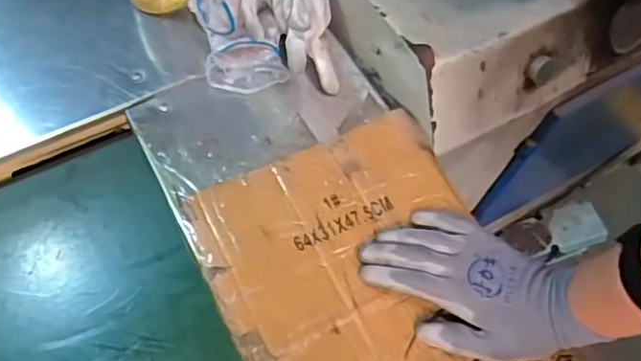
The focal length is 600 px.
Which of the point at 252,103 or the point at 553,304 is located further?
the point at 252,103

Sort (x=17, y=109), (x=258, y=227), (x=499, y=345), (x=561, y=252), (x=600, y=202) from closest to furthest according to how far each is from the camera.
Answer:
(x=499, y=345), (x=258, y=227), (x=17, y=109), (x=561, y=252), (x=600, y=202)

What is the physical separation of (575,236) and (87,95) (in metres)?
1.002

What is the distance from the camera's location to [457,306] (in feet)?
1.631

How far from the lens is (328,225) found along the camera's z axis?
545 mm

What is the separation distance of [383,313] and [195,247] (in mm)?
173

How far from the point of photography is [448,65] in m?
0.557

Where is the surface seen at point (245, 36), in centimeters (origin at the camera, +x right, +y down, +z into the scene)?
(-7.8, -14.9, 60.6)

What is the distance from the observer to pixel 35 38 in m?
0.622

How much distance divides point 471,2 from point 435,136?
136 mm

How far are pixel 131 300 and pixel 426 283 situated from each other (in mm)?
265

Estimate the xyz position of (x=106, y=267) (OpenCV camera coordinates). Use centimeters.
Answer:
(-20.4, 8.3, 55.4)

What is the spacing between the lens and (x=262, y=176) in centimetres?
56.0

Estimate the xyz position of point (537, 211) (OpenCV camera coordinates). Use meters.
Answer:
(0.439, 0.060, 1.270)

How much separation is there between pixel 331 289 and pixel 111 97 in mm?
303

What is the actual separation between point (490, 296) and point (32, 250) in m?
0.417

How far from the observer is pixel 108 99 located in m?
0.602

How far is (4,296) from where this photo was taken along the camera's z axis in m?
0.532

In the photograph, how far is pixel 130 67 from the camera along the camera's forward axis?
619 millimetres

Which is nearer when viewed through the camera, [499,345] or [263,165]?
[499,345]

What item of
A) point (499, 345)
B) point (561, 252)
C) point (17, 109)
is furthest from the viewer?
point (561, 252)

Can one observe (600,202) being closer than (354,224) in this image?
No

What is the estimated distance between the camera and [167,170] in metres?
0.559
